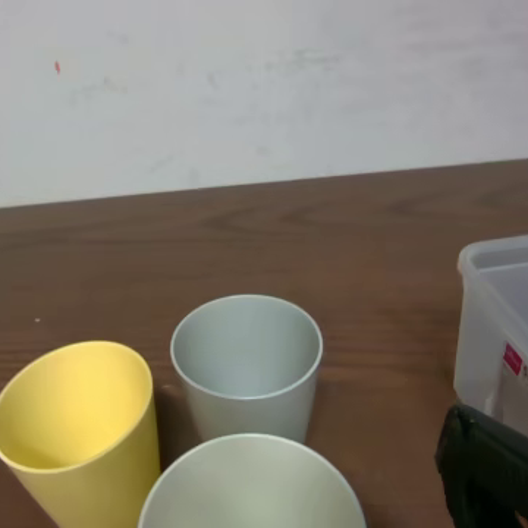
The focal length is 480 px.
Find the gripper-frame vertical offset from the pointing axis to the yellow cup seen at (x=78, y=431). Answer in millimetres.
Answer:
Down by 132mm.
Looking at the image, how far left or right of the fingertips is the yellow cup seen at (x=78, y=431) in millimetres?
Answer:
Left by 73mm.
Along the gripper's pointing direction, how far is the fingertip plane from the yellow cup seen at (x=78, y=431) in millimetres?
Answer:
~132mm.
